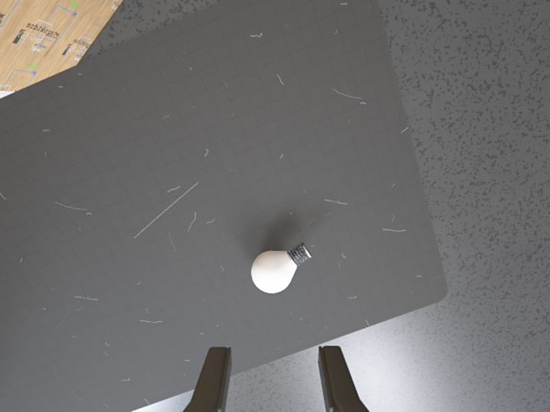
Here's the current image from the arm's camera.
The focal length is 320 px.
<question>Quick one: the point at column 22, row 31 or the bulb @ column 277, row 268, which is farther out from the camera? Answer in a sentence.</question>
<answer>Out of the bulb @ column 277, row 268 and the point at column 22, row 31, the one further from the camera is the point at column 22, row 31.</answer>
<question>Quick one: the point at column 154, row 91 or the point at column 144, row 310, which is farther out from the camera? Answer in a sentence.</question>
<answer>Out of the point at column 144, row 310 and the point at column 154, row 91, the one further from the camera is the point at column 144, row 310.</answer>
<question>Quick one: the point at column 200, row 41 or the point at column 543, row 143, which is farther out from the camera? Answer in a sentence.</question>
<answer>Out of the point at column 543, row 143 and the point at column 200, row 41, the one further from the camera is the point at column 543, row 143.</answer>
